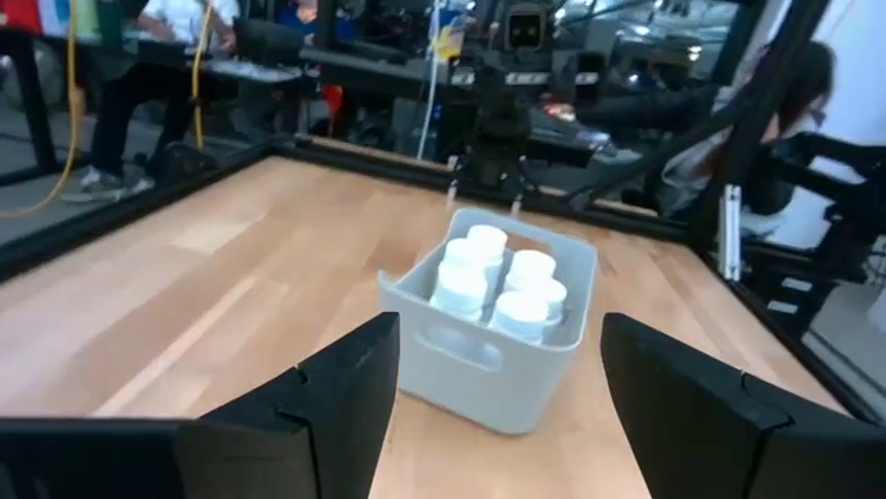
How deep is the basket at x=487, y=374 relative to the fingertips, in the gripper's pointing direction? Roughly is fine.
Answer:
about 15 centimeters
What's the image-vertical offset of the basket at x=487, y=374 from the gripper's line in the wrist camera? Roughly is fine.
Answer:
down by 12 centimeters
